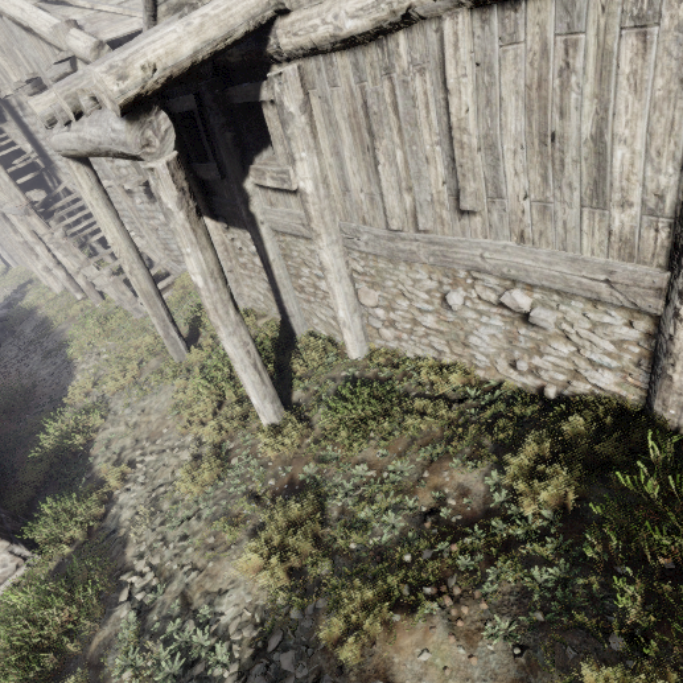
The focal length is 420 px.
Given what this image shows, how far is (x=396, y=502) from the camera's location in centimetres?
482

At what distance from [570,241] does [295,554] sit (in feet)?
14.1

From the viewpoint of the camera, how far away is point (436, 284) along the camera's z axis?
560cm

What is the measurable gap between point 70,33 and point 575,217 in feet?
39.9

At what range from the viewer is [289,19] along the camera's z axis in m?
5.16

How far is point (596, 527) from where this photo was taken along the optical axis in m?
3.43

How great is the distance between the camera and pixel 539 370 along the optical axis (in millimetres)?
5004

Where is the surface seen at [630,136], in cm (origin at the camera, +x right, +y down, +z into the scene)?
(216, -152, 307)

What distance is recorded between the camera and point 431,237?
5.16m

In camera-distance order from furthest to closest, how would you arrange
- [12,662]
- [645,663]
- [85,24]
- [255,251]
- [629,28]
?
[85,24] → [255,251] → [12,662] → [629,28] → [645,663]

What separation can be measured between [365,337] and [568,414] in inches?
149

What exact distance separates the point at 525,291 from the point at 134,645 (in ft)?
19.7

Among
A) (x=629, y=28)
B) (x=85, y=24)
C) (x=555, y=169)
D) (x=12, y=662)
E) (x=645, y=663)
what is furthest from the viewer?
(x=85, y=24)

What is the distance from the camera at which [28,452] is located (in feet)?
35.5

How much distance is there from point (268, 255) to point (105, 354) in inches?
310

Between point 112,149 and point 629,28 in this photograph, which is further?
point 112,149

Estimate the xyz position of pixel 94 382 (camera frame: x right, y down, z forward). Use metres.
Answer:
(-6.76, 1.17, 12.09)

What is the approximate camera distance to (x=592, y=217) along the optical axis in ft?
11.8

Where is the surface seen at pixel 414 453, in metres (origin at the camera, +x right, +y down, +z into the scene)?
(0.95, 1.45, 5.33)

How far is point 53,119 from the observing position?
7598 mm

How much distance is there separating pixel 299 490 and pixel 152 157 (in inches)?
176

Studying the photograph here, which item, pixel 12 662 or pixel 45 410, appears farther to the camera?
pixel 45 410

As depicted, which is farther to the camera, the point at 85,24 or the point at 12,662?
the point at 85,24
